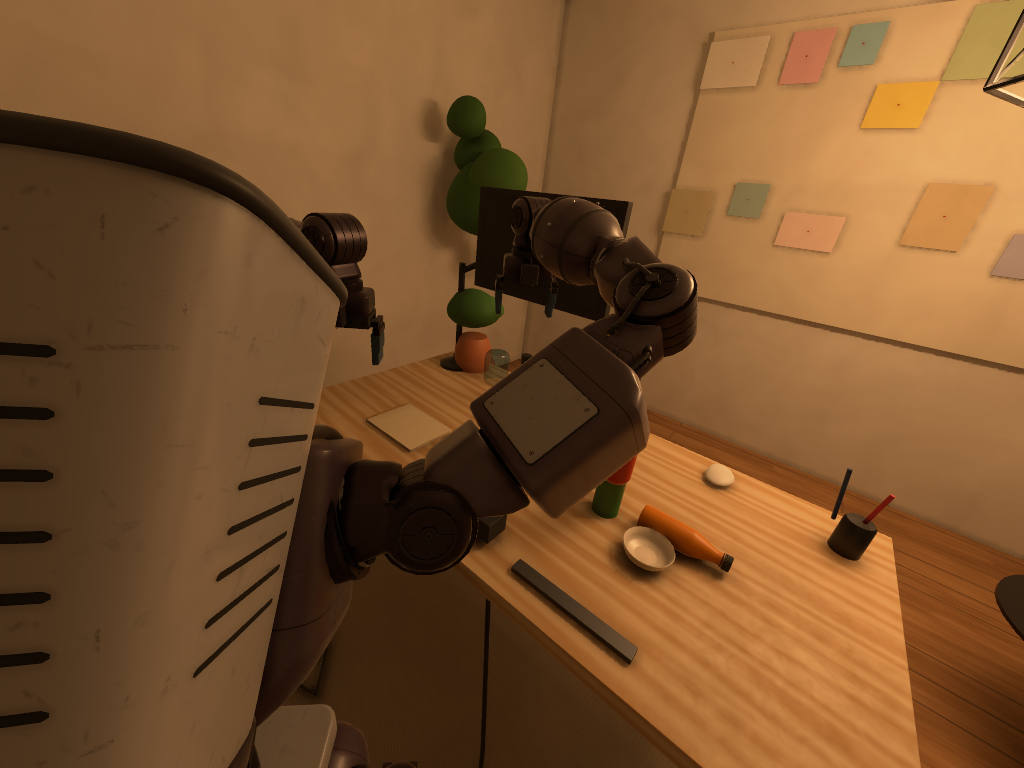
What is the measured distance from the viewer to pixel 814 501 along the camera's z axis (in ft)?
7.547

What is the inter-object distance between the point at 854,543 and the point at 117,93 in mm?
2576

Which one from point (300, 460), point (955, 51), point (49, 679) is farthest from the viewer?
point (955, 51)

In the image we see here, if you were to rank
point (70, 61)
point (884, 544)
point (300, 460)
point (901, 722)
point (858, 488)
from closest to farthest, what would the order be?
1. point (300, 460)
2. point (901, 722)
3. point (884, 544)
4. point (70, 61)
5. point (858, 488)

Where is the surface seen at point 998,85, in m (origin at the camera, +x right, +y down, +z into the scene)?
(1.148, -0.705, 0.922)

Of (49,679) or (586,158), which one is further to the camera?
(586,158)

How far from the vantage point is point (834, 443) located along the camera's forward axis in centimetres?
242.3

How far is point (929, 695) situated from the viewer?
137.6 cm

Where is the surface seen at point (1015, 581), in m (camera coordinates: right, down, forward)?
(1.652, 0.648, 1.282)

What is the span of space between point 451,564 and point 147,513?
0.994ft

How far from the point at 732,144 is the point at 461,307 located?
2029mm

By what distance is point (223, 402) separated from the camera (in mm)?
195

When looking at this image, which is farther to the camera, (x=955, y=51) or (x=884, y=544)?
(x=955, y=51)

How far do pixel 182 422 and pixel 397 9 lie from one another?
101.51 inches

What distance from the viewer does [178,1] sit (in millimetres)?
1373

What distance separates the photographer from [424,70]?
6.976 feet

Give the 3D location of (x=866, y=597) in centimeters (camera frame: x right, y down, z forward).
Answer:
(74.8, 45.0, 82.4)

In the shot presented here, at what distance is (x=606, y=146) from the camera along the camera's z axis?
2.804 meters

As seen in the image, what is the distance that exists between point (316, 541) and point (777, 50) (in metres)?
3.018

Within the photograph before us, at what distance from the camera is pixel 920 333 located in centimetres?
202.0

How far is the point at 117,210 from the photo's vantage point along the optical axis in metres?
0.158

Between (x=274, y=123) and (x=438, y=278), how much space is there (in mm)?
1204

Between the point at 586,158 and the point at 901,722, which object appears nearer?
the point at 901,722
